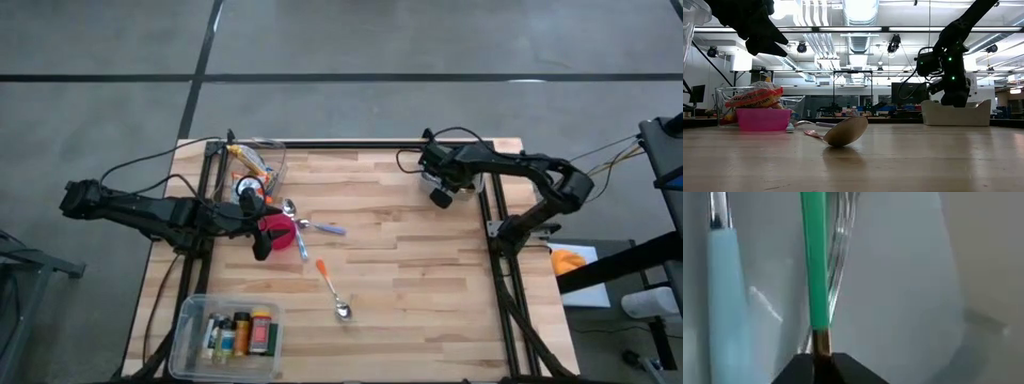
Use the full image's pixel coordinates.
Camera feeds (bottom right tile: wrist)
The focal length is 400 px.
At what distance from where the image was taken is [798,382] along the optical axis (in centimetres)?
8.4

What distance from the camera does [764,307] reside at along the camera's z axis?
0.403ft

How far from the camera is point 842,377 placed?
89 millimetres

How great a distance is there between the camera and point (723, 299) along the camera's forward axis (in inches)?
3.97
